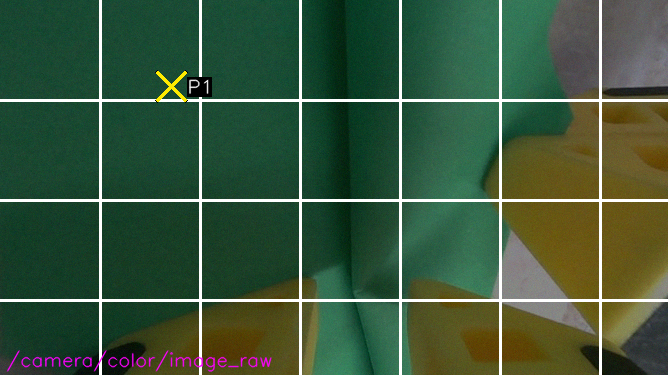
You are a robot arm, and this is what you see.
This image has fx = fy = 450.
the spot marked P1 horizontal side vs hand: left
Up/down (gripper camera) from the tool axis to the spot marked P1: up
